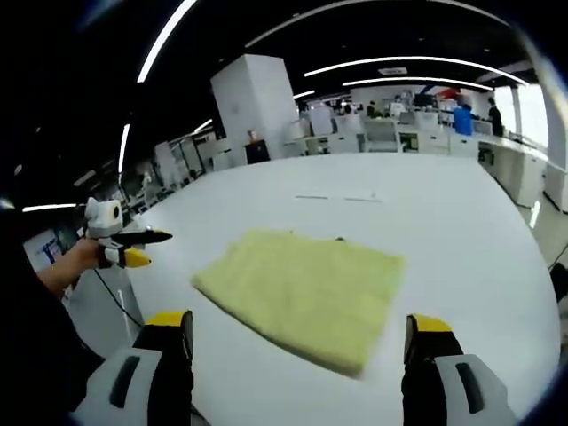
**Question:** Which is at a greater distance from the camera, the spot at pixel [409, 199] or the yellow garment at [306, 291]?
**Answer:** The spot at pixel [409, 199].

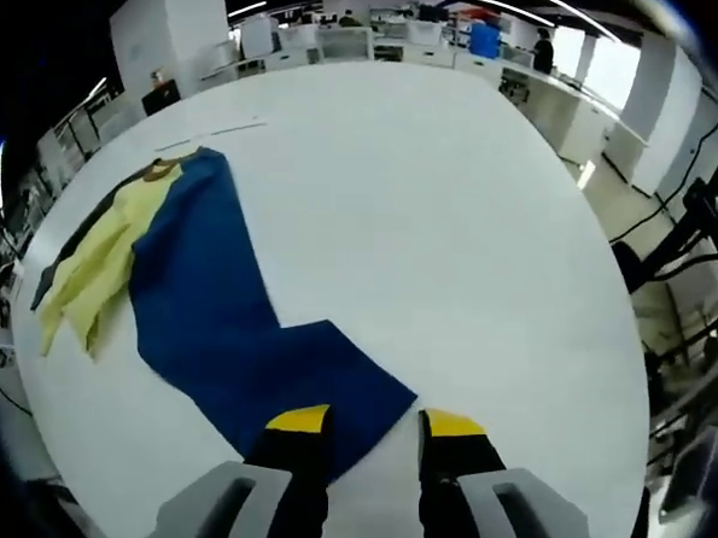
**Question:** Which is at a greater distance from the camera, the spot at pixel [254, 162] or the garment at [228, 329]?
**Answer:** The spot at pixel [254, 162].

